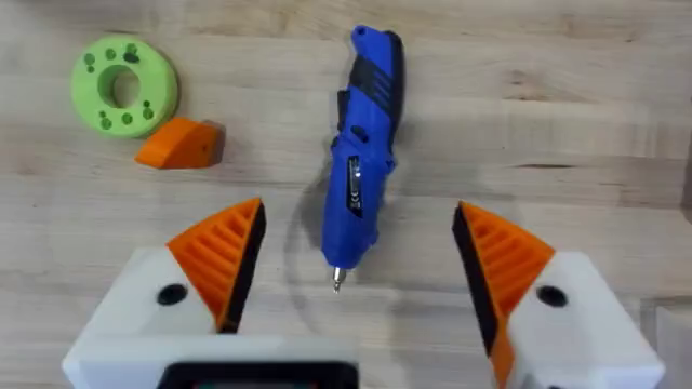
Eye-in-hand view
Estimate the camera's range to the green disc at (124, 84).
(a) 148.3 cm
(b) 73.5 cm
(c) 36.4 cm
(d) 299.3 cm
c
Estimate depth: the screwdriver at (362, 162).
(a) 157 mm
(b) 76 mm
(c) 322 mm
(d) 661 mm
c
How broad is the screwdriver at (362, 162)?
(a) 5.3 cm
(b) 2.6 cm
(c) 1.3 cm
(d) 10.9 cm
a
